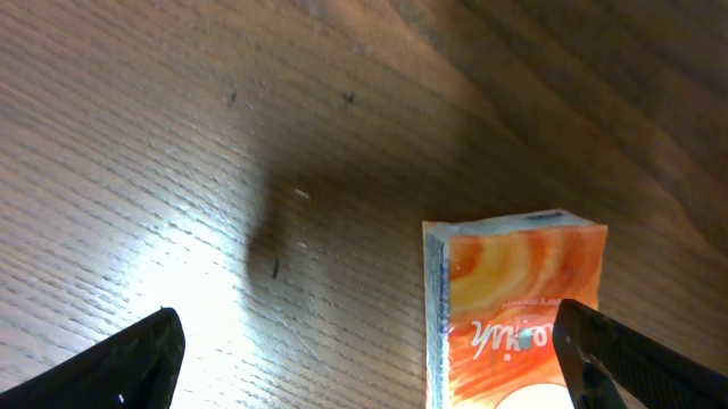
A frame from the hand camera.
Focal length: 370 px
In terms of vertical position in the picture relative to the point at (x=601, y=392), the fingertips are further up.
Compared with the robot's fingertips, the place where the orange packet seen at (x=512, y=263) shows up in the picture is higher.
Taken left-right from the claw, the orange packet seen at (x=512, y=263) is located 4.4 centimeters right.
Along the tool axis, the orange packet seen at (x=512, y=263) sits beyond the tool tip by 1.8 centimeters.
